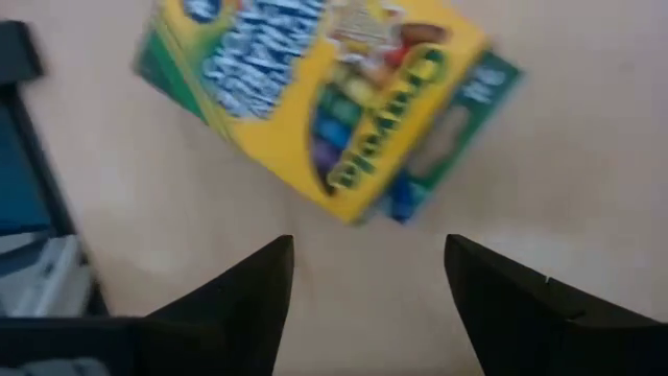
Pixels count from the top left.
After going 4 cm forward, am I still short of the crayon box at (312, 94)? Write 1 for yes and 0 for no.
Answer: 0
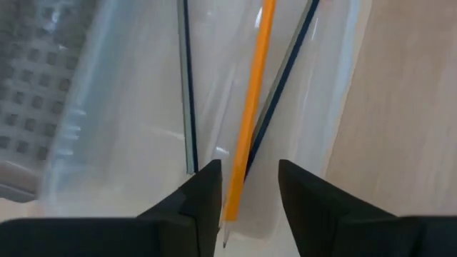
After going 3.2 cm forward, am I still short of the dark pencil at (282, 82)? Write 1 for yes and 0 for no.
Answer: 1
